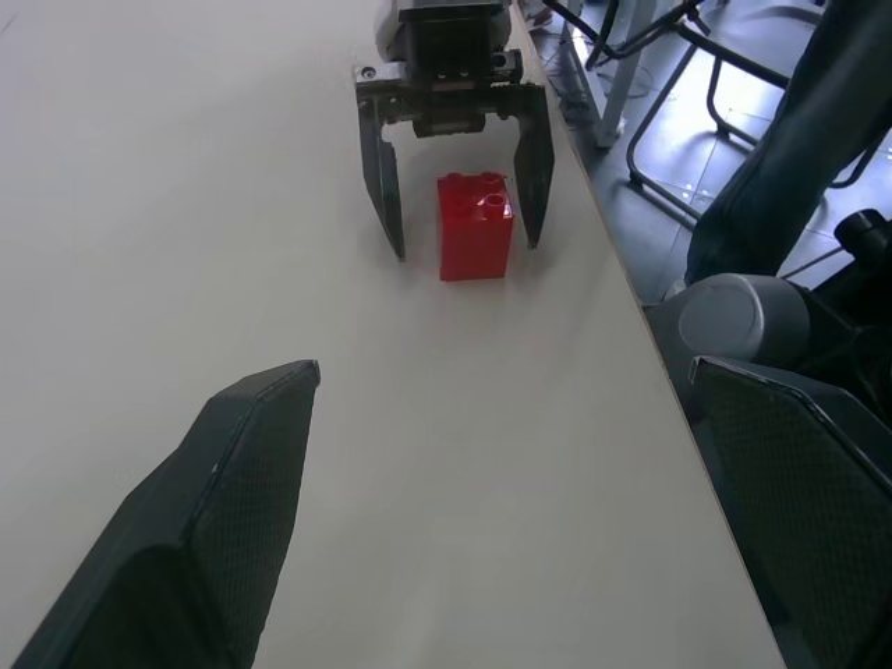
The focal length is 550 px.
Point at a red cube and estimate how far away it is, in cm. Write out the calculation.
Position in the image: (473, 227)
Edge pixels: (474, 175), (477, 279)
Span in pixels = sqrt((477 - 474)^2 + (279 - 175)^2) = 104 px
True span: about 4.7 cm
Depth = focal length * true span / span in pixels = 550 * 4.7 / 104 = 24.9 cm
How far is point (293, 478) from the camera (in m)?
0.087
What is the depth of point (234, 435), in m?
0.068
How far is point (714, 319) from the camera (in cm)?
46.3
